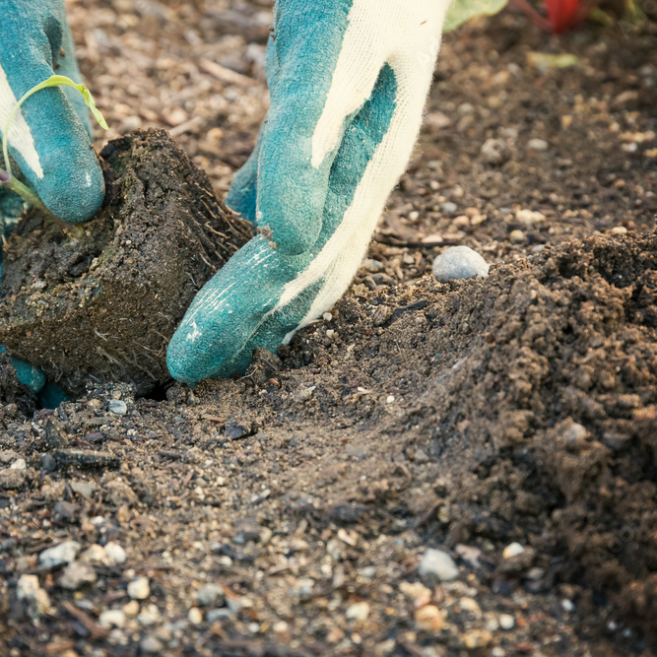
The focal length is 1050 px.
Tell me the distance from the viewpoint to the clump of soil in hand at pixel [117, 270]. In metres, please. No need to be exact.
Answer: 0.31 m
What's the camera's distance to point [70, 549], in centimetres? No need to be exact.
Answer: 27 cm
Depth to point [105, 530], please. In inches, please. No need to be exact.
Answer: 11 in
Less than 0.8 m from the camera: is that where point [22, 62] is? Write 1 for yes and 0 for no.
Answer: 1
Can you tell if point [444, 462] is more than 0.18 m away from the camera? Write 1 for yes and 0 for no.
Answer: 1
